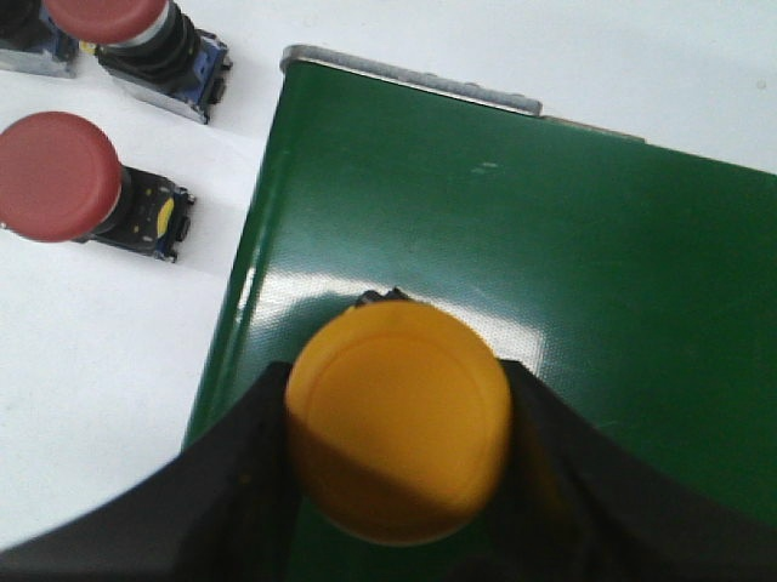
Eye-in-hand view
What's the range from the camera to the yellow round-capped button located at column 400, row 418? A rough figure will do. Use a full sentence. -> The range from the camera to the yellow round-capped button located at column 400, row 418 is 4in.
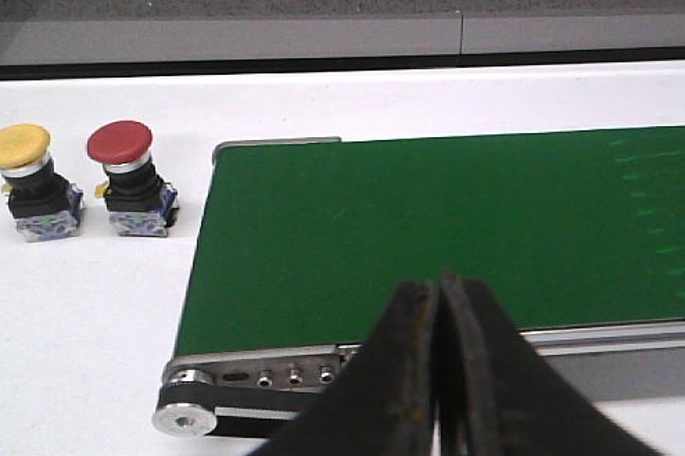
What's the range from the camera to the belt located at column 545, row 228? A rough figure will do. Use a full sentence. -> The range from the camera to the belt located at column 545, row 228 is 15in.
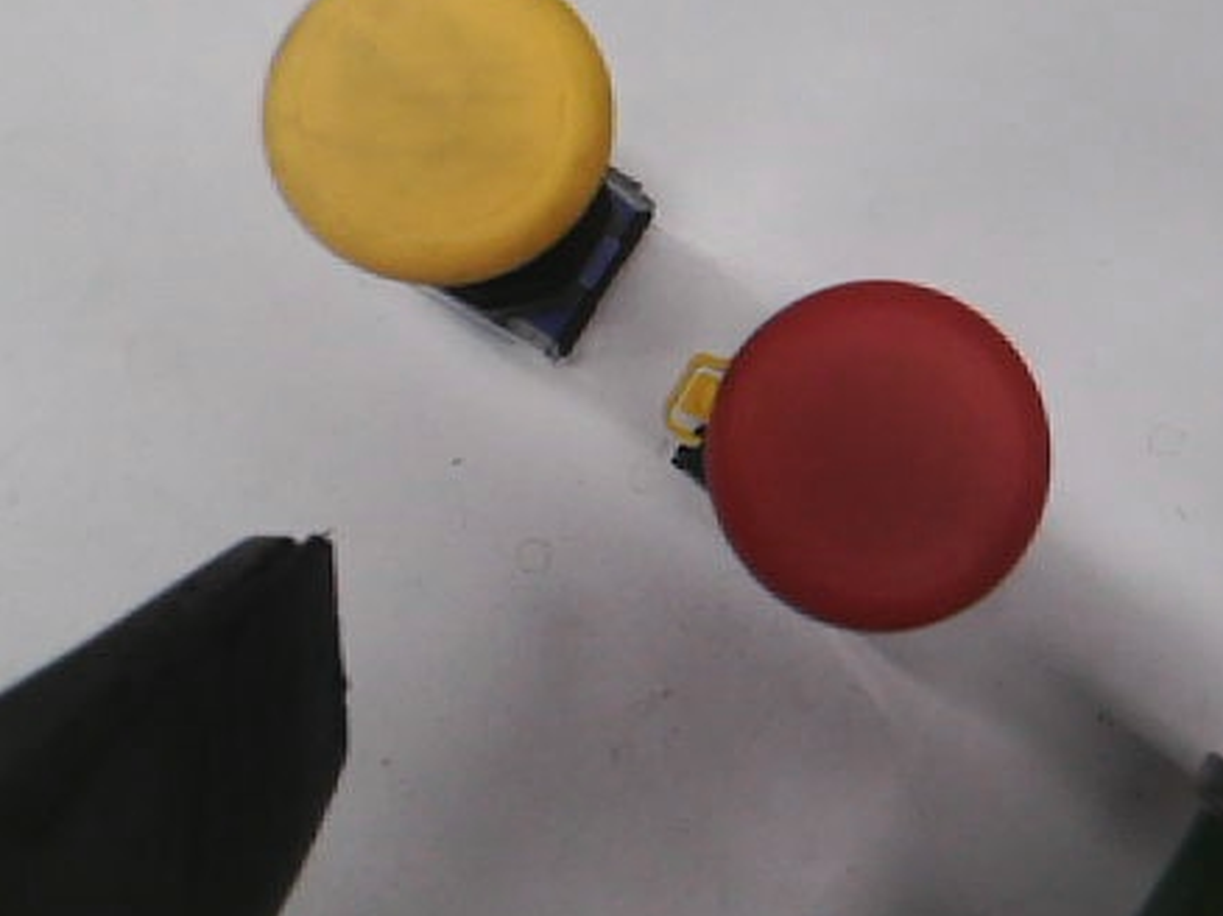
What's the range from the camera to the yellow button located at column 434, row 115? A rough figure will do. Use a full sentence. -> The range from the camera to the yellow button located at column 434, row 115 is 6in.
